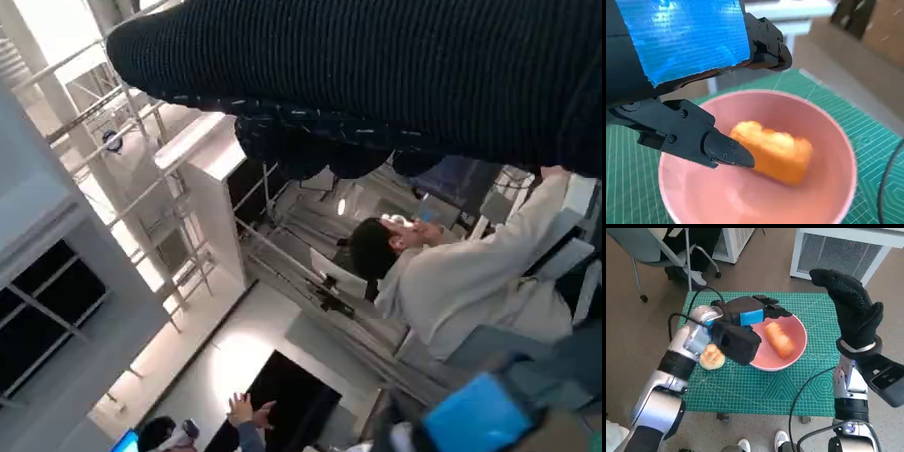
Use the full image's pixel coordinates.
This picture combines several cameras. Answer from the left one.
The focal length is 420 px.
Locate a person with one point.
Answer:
[458,275]

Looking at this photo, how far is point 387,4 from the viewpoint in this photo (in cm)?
6.8

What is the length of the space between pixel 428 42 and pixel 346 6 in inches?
0.63

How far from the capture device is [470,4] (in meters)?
0.062

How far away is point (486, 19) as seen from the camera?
0.061m

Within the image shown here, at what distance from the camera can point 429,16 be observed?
0.213 feet

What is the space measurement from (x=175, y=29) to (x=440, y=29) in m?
0.053

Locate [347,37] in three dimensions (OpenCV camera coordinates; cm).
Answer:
(0.8, -3.2, 7.0)

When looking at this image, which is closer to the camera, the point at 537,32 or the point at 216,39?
the point at 537,32

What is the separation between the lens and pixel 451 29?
63 mm

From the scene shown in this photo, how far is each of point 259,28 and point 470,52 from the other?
3.8 centimetres

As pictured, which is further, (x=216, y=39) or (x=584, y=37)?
(x=216, y=39)

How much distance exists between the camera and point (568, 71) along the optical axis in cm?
5.8

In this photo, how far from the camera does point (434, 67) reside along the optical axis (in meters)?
0.066

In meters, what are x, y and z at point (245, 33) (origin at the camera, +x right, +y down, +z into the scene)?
(-0.010, -0.036, 0.077)

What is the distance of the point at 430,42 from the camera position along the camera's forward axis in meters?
0.065
